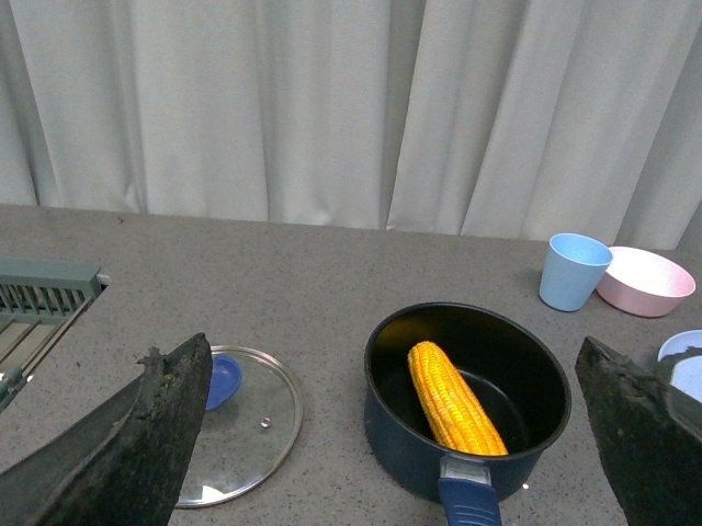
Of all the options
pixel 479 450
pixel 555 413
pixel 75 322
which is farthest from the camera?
pixel 75 322

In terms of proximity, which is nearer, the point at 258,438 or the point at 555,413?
the point at 555,413

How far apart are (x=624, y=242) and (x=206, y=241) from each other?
70.6 centimetres

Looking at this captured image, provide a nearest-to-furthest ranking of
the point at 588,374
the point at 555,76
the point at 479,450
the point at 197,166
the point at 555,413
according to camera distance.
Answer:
the point at 588,374 → the point at 479,450 → the point at 555,413 → the point at 555,76 → the point at 197,166

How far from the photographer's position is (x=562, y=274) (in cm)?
54.9

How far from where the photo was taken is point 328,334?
51.2 cm

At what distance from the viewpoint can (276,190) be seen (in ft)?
2.334

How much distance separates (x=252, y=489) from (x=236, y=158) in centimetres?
48.4

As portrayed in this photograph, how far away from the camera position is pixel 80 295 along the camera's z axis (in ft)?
1.915

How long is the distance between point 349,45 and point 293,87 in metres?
0.097

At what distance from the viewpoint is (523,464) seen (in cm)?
30.9

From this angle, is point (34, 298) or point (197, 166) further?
point (197, 166)

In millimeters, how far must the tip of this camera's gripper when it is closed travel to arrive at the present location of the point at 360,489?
302

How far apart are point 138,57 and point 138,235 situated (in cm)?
25.4

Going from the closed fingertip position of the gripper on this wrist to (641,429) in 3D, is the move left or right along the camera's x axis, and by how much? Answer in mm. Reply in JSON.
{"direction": "right", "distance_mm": 43}

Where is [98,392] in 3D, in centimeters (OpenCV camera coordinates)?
(-24.7, 12.0, 42.5)

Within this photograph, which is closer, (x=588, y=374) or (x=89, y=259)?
(x=588, y=374)

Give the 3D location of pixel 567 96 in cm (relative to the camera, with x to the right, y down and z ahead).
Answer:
(30.8, -24.6, 61.5)

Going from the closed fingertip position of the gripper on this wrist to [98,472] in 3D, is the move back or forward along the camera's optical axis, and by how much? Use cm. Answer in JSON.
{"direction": "back", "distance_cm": 4.0}

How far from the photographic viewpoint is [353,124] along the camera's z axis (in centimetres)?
62.8

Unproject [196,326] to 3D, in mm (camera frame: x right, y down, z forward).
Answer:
(-180, 65, 510)

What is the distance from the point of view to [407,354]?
444 mm

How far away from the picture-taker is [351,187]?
68.8cm

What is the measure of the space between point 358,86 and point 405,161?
0.126m

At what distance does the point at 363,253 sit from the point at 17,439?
1.505 feet

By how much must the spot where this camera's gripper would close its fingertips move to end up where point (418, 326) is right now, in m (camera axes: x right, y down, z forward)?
(0.057, 0.036, 0.331)

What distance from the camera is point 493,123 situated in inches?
25.02
